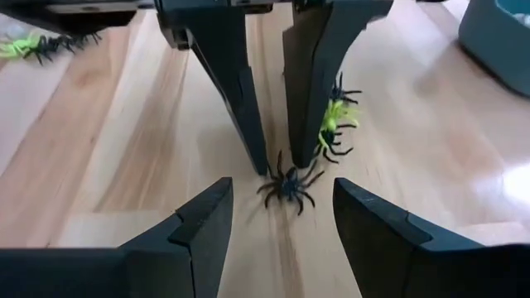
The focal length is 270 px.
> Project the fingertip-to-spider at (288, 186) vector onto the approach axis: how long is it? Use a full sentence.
The gripper's remaining advance to be level with the spider at (288, 186) is 0.8 inches.
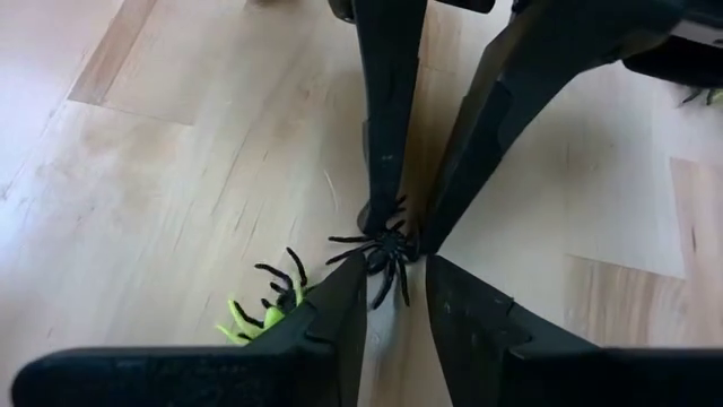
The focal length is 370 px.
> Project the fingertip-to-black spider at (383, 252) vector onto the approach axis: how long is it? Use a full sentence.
The gripper's remaining advance to be level with the black spider at (383, 252) is 0.2 inches.
